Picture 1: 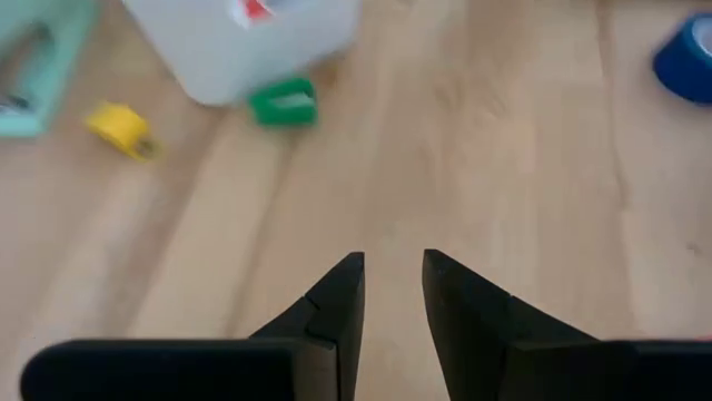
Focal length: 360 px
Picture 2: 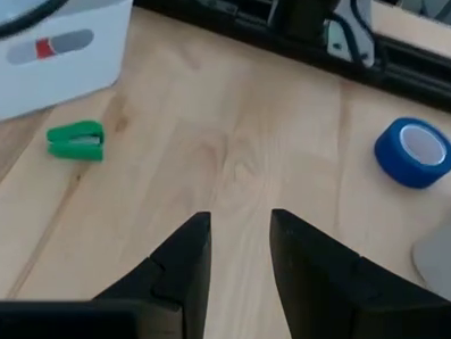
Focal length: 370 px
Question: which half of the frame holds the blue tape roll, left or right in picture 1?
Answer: right

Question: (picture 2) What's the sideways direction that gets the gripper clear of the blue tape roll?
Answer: left

